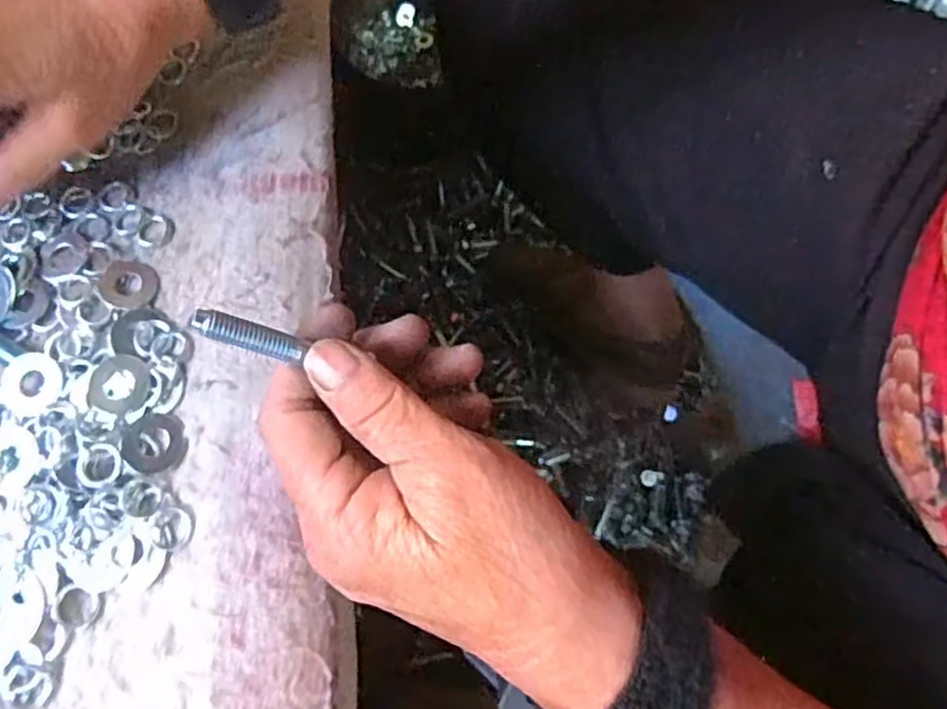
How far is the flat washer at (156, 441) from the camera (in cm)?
24.7
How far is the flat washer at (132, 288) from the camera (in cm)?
27.3
